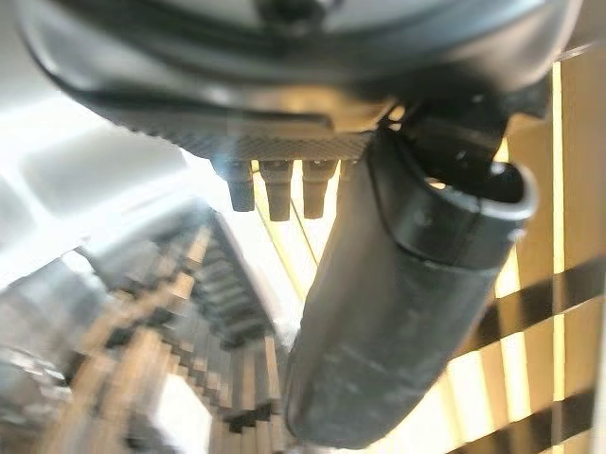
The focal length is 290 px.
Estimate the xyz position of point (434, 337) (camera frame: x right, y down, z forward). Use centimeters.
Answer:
(2.3, 1.9, 5.6)

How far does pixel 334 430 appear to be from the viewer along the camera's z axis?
0.08 metres

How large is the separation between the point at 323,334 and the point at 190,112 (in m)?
0.05

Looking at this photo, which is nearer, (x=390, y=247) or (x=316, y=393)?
(x=390, y=247)

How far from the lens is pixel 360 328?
0.06m

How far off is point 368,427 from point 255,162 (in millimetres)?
92

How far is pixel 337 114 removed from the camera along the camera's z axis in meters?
0.05

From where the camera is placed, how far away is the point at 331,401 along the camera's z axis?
70 millimetres

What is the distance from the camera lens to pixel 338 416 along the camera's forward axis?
7.3 cm

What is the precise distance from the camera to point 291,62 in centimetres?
4.4

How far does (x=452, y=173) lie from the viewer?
0.176ft

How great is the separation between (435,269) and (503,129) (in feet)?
0.09

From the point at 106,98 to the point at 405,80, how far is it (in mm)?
53

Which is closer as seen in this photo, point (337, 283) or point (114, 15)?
point (114, 15)

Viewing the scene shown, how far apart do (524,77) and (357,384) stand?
6.6 cm

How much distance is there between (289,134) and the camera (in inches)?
2.44

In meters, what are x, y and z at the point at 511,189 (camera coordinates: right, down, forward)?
(0.037, -0.009, 0.054)

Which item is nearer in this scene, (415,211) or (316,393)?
(415,211)

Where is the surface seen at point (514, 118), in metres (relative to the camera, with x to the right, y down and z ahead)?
(0.036, -0.022, 0.052)

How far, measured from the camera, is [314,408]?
0.243 feet

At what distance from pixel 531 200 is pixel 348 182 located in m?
0.04
